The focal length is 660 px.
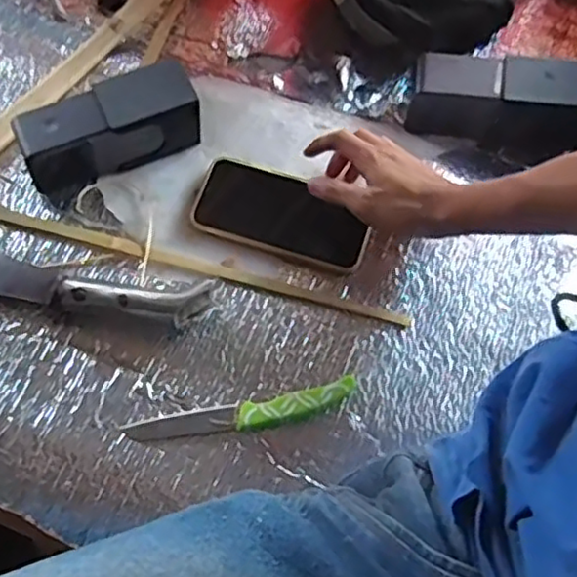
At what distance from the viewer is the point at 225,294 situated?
55.7cm

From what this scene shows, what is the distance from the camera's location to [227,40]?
28.16 inches

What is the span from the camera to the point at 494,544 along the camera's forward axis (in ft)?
1.113

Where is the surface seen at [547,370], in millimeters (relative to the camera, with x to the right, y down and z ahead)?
(142, 47, 383)

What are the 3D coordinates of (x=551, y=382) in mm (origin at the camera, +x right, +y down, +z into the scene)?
(142, 53, 376)

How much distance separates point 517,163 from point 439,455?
34.8cm

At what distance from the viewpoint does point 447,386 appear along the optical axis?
0.539 m

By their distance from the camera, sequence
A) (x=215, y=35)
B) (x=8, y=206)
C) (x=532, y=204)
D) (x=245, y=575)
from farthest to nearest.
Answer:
(x=215, y=35)
(x=8, y=206)
(x=532, y=204)
(x=245, y=575)

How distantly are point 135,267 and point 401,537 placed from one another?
1.048 ft

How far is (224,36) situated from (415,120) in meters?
0.218

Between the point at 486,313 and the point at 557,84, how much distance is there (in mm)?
218

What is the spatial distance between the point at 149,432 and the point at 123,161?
0.830 feet

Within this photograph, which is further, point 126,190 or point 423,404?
point 126,190

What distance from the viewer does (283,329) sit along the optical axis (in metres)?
0.548

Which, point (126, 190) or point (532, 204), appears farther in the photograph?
point (126, 190)

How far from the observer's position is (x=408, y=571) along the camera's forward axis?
34.2cm

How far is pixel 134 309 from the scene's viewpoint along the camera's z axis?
514mm

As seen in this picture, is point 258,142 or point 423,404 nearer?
point 423,404

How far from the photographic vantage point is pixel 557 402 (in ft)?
1.199

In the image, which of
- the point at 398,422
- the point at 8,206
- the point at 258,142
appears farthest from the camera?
the point at 258,142

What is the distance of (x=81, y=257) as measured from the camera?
560 mm

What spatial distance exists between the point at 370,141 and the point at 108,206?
0.752 ft

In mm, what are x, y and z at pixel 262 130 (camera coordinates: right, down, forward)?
(-27, -144, 639)
